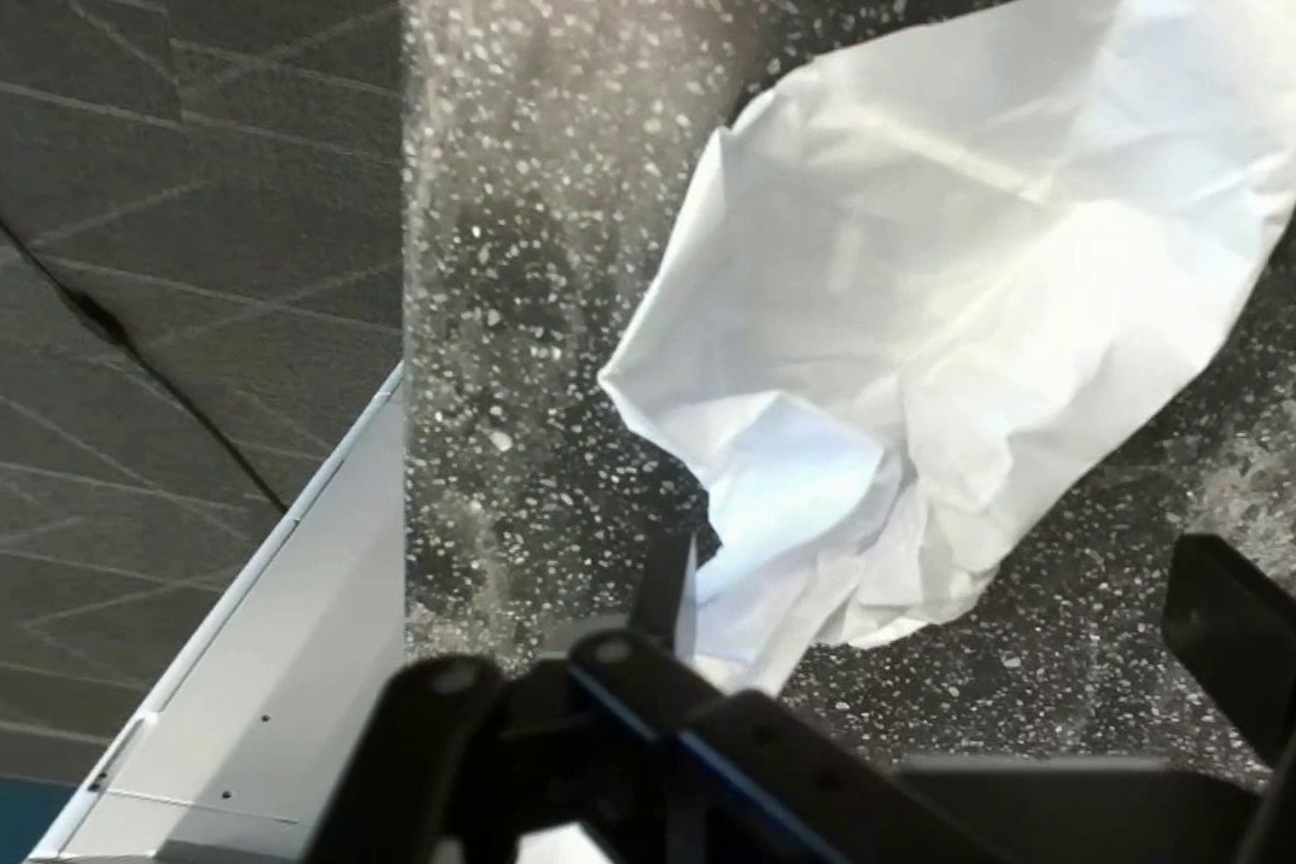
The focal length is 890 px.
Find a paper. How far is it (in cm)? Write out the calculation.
Pixel: (947, 130)
Endpoints: (781, 81), (1138, 426)
Size in pixels = √((1138 − 781)² + (426 − 81)²) = 496 px
Actual size ≈ 9.0 cm
Depth = focal length × actual size ÷ size in pixels = 890 × 9.0 ÷ 496 = 16.1 cm
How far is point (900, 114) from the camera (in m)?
0.16
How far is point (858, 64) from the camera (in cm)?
15.6
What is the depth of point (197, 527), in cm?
137.8
